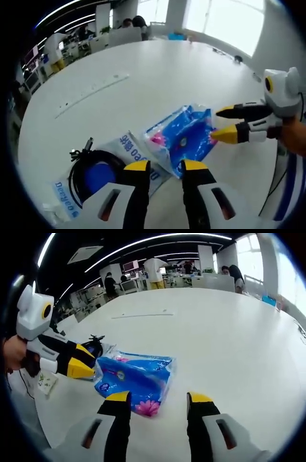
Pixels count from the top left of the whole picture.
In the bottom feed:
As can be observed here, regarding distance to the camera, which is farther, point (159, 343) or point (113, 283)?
point (113, 283)

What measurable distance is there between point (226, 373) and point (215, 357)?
40 mm

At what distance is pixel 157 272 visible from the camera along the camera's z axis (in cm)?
192.4

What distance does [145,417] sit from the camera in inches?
4.73

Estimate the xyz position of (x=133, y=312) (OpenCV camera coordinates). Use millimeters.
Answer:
(-107, -164, 426)

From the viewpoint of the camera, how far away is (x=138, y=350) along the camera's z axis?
23.1 cm

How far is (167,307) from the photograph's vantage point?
1.313ft

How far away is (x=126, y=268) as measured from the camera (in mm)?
2492

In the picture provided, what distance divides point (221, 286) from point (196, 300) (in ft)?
3.260

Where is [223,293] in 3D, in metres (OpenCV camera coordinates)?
(0.481, -0.401, 0.528)

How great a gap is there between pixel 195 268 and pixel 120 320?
535.6 cm

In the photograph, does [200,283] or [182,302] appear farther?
[200,283]

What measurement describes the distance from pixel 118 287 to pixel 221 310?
3.604 metres

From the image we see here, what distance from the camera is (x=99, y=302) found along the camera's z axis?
11.528 ft

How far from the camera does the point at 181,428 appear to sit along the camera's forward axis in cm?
10.0

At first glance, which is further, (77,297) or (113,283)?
(77,297)

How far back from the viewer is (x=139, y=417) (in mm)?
122

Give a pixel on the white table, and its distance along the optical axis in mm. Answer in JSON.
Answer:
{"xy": [230, 342], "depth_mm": 193}
